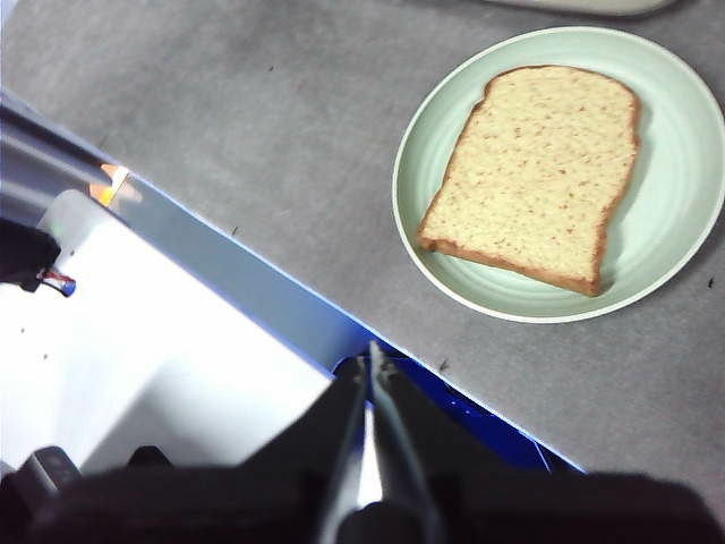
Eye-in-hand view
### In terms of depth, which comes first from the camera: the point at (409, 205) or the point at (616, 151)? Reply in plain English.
From the camera's viewpoint, the closer of the point at (409, 205) and the point at (616, 151) is the point at (616, 151).

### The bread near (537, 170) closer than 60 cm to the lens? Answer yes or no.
Yes

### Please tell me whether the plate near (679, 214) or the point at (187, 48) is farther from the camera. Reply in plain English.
As for the plate near (679, 214) and the point at (187, 48), the farther away is the point at (187, 48).

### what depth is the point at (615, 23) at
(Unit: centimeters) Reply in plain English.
In this image, the depth of the point at (615, 23) is roughly 35.2 cm.

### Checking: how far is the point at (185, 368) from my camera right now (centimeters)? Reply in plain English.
The point at (185, 368) sits 41.9 cm from the camera.

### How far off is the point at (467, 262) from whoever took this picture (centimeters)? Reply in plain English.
The depth of the point at (467, 262) is 33.8 cm.

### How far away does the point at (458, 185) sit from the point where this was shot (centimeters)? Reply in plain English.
The photo places the point at (458, 185) at a depth of 33.9 cm.

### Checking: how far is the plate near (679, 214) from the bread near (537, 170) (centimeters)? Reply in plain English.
The plate near (679, 214) and the bread near (537, 170) are 8.3 cm apart.

